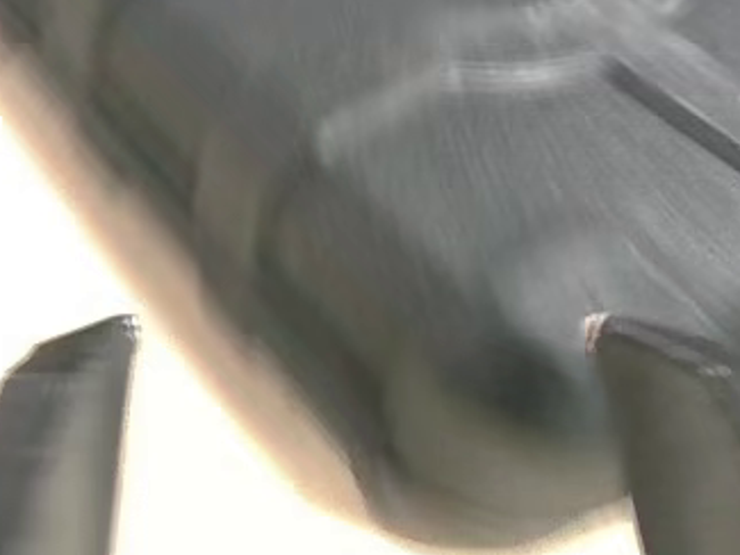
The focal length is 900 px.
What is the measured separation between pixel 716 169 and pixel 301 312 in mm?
79

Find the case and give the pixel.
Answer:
(477, 94)

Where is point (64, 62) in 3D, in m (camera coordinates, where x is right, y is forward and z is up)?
(-0.060, 0.174, 0.043)

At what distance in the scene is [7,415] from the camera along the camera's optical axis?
8.0 centimetres

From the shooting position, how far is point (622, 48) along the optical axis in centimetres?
19.2

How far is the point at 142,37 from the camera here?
15.5 centimetres

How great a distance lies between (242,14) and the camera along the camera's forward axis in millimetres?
152

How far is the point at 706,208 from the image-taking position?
0.147 metres

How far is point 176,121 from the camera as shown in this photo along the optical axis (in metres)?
0.159

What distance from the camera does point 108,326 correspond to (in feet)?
0.442

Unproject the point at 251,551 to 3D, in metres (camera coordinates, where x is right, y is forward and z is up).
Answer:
(-0.021, 0.154, -0.048)

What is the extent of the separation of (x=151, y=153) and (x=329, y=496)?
0.072 meters

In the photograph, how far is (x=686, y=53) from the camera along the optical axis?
195mm

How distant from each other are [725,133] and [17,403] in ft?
0.456
